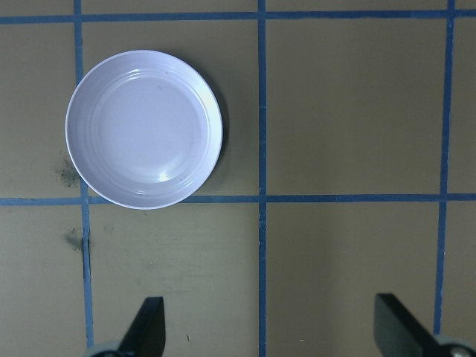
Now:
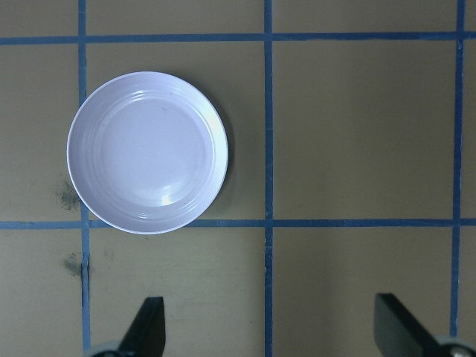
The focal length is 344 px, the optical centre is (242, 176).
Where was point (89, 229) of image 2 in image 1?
[89, 205]
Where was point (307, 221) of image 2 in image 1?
[299, 196]
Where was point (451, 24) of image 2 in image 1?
[443, 1]
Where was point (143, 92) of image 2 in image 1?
[138, 71]
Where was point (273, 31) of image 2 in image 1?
[266, 10]
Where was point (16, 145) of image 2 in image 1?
[16, 124]
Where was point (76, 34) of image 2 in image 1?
[72, 13]
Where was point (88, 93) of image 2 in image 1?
[84, 72]
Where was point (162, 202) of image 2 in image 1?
[159, 179]
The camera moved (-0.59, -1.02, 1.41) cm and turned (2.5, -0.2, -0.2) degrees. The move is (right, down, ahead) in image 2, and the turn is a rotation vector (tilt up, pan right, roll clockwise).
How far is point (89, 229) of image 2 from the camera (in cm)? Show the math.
Same point in image 1: (89, 205)
Lens distortion: small
With the camera's turn undone = (89, 205) rotated by (-2.5, 0.2, 0.2) degrees = (90, 220)
Parallax in y = 220 − 229 = -9 px, too small to triangulate
Depth by eye ≈ 45.1 cm
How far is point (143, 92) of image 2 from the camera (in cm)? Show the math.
Same point in image 1: (138, 71)
Lens distortion: small
With the camera's turn undone = (138, 71) rotated by (-2.5, 0.2, 0.2) degrees = (141, 87)
Parallax in y = 87 − 92 = -5 px, too small to triangulate
Depth by eye ≈ 43.5 cm
